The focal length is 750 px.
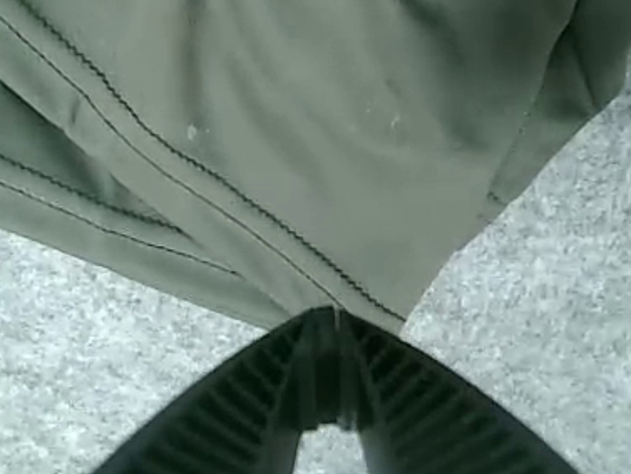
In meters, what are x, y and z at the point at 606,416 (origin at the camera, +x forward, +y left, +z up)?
(0.222, -0.087, -0.053)

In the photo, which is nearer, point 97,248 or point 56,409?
point 97,248

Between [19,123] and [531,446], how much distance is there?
0.15 meters

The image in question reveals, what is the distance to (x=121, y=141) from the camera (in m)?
0.20

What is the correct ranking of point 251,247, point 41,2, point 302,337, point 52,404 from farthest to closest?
1. point 52,404
2. point 251,247
3. point 41,2
4. point 302,337

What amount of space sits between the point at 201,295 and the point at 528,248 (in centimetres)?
9.1

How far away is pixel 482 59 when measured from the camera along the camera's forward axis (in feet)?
0.58

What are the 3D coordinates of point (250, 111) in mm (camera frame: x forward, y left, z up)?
(191, 16, 32)

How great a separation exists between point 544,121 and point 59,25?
0.12m

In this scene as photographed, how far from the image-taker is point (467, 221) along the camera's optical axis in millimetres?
195

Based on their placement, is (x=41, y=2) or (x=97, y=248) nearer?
(x=41, y=2)

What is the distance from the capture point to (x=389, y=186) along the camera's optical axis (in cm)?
19.3

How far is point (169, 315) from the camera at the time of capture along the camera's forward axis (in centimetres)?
22.2

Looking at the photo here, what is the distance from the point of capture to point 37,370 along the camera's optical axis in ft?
0.76

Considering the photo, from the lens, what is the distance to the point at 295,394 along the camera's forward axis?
116 millimetres

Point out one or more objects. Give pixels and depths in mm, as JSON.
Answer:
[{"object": "olive shirt", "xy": [317, 14], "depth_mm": 178}]

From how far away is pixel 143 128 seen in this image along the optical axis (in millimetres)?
193

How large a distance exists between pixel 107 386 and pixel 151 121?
85 millimetres
